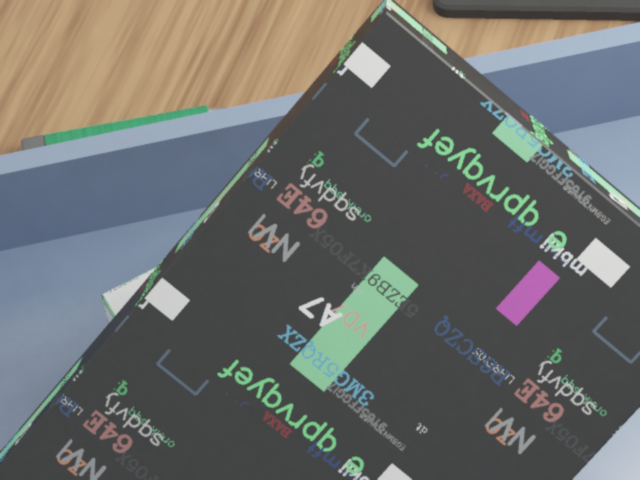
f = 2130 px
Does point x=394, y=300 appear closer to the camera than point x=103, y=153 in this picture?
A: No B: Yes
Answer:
B
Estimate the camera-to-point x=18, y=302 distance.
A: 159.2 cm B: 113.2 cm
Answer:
B
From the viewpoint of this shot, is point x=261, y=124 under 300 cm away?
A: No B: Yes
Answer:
B
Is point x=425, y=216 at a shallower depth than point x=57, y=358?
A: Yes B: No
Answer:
A
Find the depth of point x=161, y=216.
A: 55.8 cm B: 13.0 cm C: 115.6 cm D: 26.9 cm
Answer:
C
